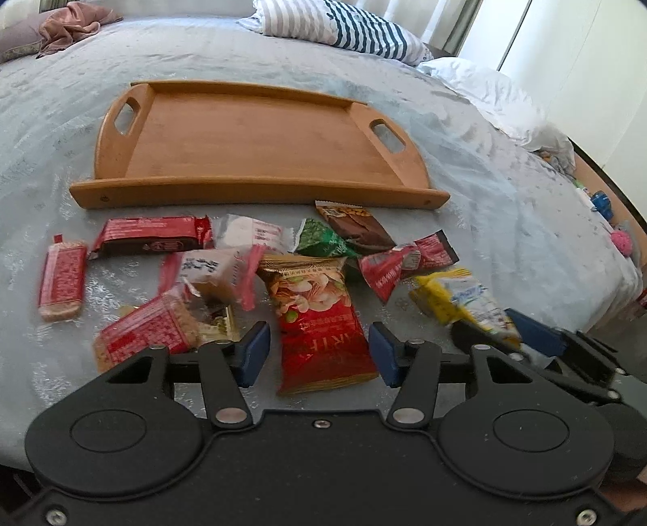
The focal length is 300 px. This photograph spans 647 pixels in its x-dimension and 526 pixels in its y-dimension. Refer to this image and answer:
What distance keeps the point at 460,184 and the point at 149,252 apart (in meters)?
0.39

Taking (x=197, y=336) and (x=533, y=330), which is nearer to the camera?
(x=197, y=336)

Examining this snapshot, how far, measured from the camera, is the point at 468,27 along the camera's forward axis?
1.29 metres

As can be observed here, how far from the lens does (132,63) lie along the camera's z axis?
433 millimetres

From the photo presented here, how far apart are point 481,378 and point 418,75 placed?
1.31 metres

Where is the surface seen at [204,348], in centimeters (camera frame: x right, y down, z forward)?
(-4.0, 3.2, 9.4)

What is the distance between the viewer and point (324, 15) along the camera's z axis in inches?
37.93

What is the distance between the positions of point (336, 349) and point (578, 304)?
37.6 cm

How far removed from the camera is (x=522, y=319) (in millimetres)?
176

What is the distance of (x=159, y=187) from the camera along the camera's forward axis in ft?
0.66

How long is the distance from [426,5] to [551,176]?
53.92 inches

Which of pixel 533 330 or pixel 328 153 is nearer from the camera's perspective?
pixel 533 330

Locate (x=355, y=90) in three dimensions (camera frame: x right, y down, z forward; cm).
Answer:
(5.9, -29.1, 48.0)

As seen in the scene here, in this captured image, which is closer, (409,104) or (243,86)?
(243,86)

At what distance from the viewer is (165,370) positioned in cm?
7.6

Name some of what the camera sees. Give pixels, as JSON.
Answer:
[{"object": "pink ball", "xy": [621, 243]}]

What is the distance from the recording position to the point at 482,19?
1.15 meters

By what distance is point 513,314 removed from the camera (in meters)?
0.18
